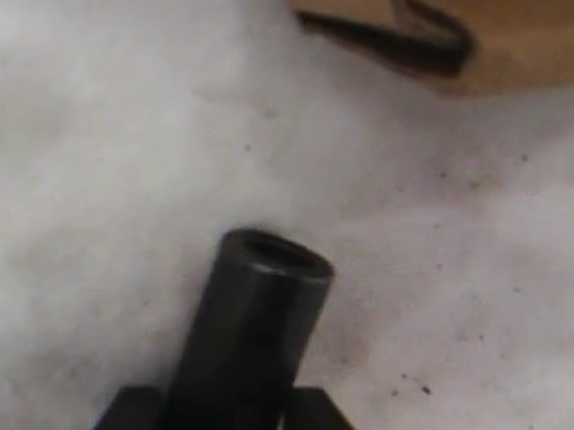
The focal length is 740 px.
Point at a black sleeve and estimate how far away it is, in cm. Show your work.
Location: (248, 349)
Endpoints: (188, 333), (296, 373)
Apparent size = sqrt((296 - 188)**2 + (373 - 333)**2) = 115 px
True size ~ 1.7 cm
Distance = focal length * true size / apparent size = 740 * 1.7 / 115 = 10.9 cm
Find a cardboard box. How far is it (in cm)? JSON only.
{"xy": [482, 6], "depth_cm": 8.5}
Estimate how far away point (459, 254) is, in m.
0.13
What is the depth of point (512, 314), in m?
0.14
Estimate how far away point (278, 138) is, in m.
0.12
